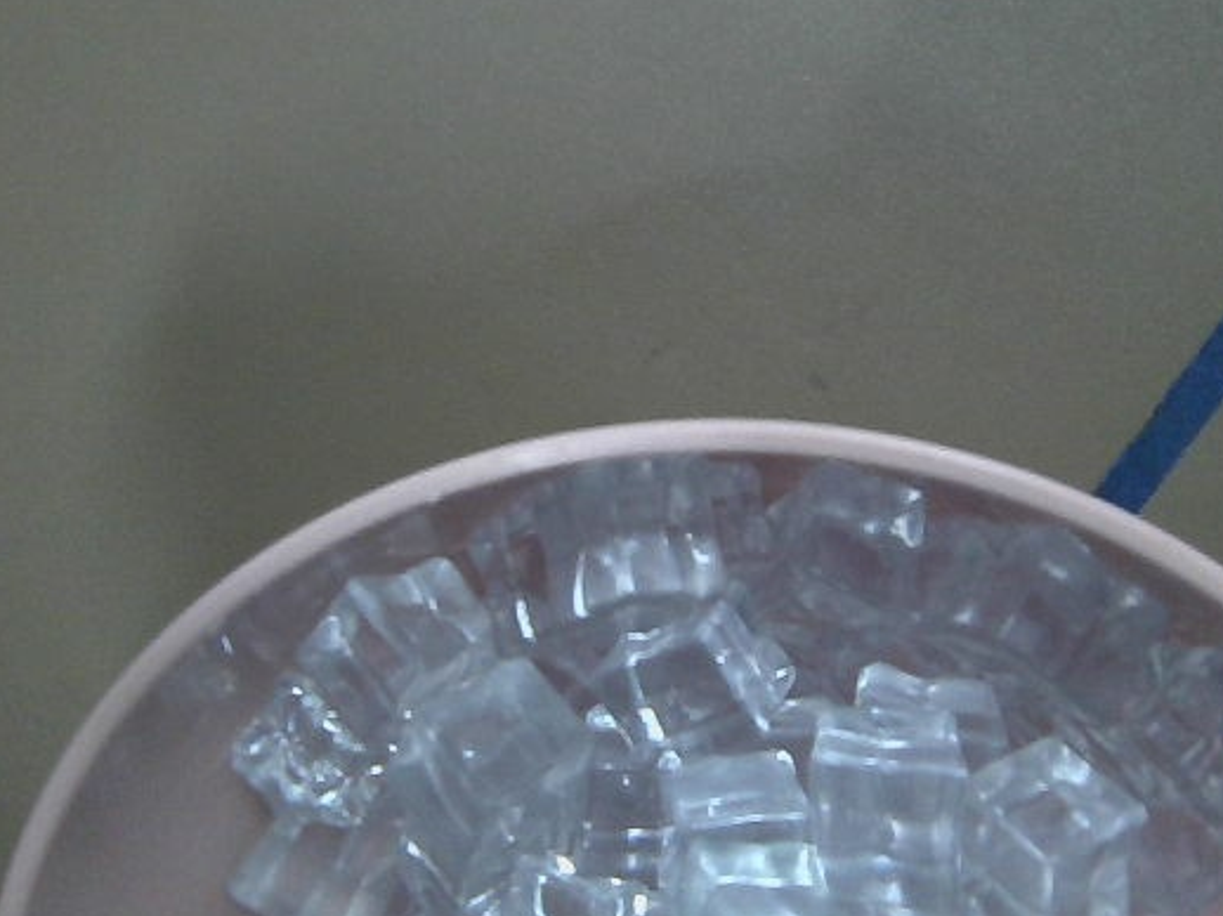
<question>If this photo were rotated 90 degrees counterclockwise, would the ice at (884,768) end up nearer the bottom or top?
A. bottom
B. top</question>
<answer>B</answer>
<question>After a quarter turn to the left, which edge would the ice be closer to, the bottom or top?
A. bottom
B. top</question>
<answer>B</answer>
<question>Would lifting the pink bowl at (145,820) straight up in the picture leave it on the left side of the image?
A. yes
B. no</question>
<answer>A</answer>
